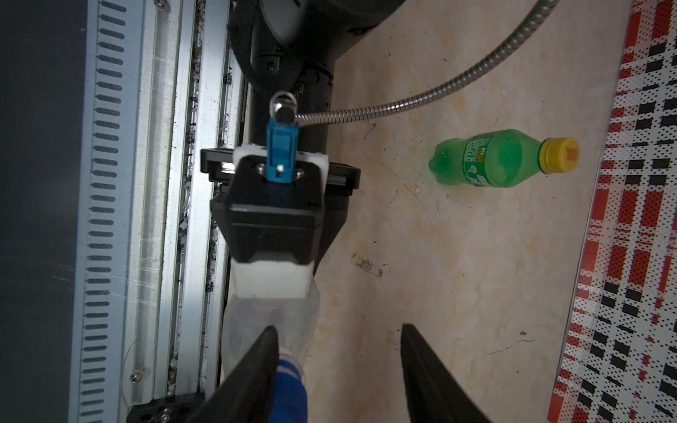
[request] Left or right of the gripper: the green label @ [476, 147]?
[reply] right
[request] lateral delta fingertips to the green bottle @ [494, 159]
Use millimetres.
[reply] right: 166 millimetres
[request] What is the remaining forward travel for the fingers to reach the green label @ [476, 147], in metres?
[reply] 0.217 metres
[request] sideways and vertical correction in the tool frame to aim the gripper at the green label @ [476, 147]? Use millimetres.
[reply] right: 156 millimetres, then up: 23 millimetres
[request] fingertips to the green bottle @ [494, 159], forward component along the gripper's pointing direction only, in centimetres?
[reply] 19.3 centimetres
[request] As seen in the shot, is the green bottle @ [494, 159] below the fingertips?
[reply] no
